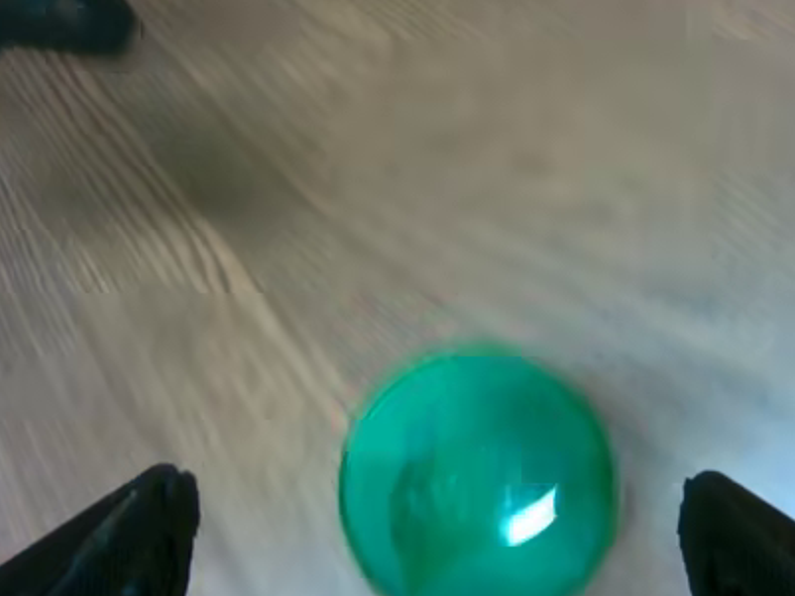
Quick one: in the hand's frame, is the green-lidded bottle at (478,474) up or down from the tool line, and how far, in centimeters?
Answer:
down by 3.0 cm
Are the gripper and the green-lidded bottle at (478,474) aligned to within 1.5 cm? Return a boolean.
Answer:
false
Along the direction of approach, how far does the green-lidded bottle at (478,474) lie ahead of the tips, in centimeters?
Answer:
3.9 cm
